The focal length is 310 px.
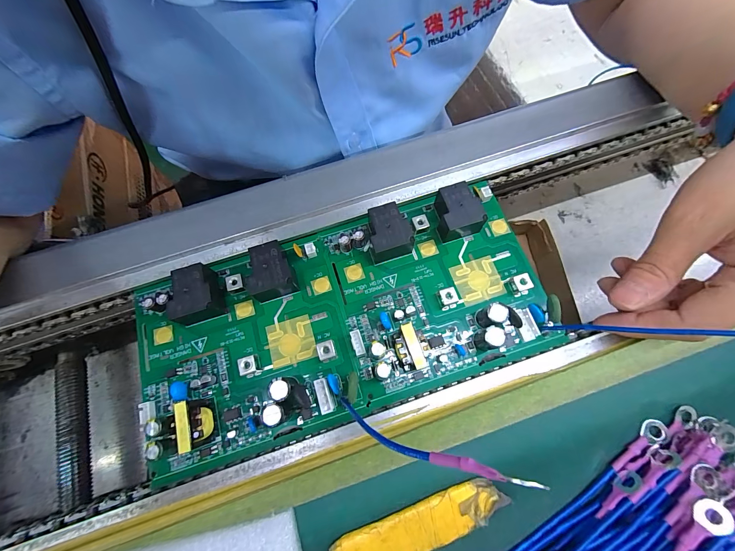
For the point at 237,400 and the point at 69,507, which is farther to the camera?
the point at 69,507

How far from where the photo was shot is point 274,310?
20.5 centimetres

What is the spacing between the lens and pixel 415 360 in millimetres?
190

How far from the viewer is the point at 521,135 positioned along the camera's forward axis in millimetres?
232

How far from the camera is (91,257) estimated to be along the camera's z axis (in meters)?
0.209

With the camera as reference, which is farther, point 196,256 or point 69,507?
point 69,507

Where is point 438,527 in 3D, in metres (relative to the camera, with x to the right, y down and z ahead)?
(0.035, 0.124, 0.154)

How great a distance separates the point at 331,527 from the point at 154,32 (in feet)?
0.885

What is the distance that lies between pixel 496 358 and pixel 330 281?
116 mm

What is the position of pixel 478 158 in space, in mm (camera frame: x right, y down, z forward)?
(80, -85, 226)

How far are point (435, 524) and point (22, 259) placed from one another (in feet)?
1.000

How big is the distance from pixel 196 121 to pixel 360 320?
17.4 cm

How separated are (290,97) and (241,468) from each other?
0.220 metres

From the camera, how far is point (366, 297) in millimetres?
206

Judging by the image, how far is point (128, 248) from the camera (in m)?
0.210

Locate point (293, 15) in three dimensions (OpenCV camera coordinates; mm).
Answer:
(-38, -133, 159)

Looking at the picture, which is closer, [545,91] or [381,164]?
[381,164]

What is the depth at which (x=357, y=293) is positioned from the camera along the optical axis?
20.7 cm

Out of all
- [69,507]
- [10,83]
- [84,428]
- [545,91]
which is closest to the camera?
[10,83]

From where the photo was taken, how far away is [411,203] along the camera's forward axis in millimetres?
222

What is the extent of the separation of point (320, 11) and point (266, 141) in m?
0.093

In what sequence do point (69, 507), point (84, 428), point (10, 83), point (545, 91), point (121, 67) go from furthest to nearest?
1. point (545, 91)
2. point (84, 428)
3. point (69, 507)
4. point (121, 67)
5. point (10, 83)

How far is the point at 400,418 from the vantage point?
0.584 ft
